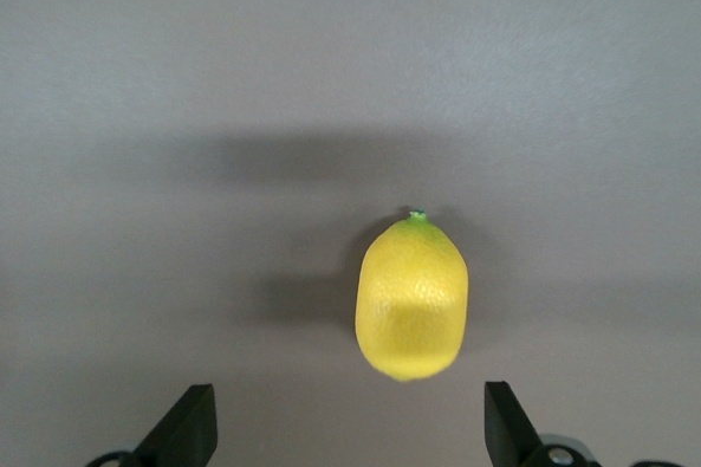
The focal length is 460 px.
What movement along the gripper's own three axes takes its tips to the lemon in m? 0.028 right / 0.014 up / 0.071 forward
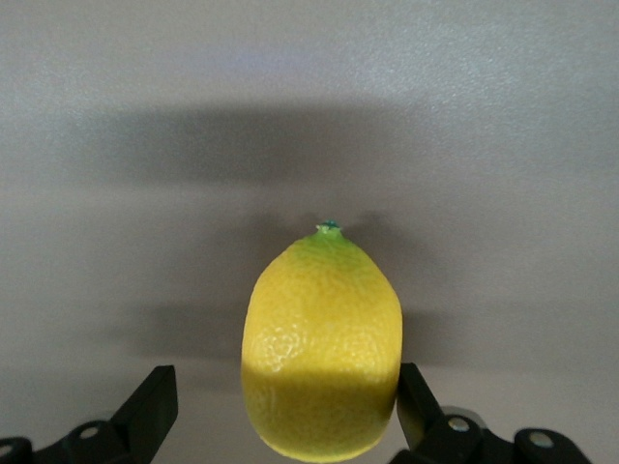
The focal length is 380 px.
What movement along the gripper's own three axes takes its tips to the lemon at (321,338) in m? 0.014 right / 0.030 up / 0.039 back
